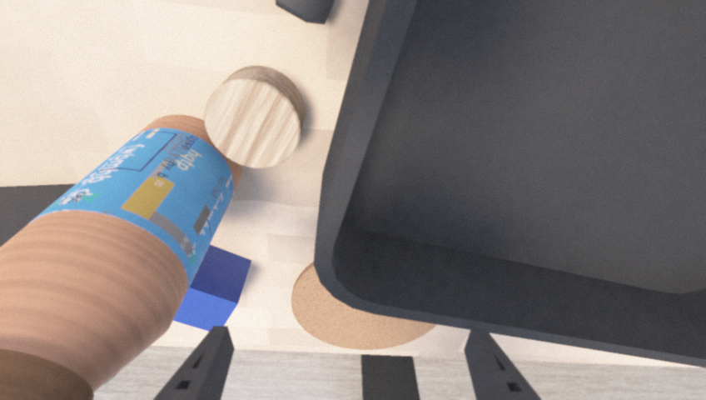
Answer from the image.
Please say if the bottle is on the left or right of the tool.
left
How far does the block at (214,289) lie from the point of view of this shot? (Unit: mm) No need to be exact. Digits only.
174
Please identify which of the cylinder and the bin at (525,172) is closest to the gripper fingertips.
cylinder
